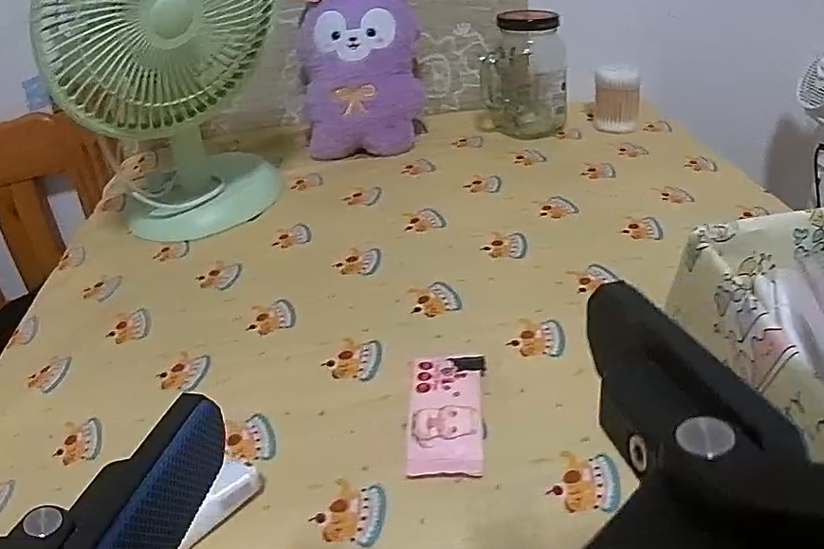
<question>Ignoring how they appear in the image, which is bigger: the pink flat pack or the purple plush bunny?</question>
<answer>The purple plush bunny.</answer>
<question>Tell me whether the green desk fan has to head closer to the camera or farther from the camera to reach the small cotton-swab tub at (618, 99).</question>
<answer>Farther.</answer>
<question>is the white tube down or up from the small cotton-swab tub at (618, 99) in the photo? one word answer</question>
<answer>Down.</answer>
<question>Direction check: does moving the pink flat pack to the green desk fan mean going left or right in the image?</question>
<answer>Left.</answer>
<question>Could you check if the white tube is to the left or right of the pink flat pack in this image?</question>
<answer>Left.</answer>
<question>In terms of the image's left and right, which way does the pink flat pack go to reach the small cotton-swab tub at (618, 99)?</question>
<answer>Right.</answer>
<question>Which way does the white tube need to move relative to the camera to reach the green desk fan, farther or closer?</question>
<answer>Farther.</answer>
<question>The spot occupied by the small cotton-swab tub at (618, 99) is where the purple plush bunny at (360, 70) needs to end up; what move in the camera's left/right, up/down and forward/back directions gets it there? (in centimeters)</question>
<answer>29.4 centimeters right, 1.7 centimeters down and 5.2 centimeters forward.</answer>
